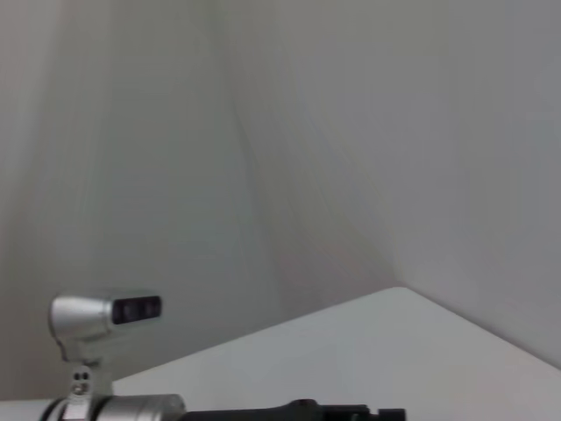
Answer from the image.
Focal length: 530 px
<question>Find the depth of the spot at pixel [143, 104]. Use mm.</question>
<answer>around 887 mm</answer>
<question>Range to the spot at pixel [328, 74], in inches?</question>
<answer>around 29.9 in</answer>
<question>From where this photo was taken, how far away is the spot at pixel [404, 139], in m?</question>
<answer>around 0.656 m</answer>
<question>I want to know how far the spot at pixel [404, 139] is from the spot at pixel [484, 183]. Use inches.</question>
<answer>around 5.0 in</answer>
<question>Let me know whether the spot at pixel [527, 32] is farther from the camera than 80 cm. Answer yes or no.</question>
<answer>no</answer>
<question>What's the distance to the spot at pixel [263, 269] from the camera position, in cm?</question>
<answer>around 101.1 cm</answer>
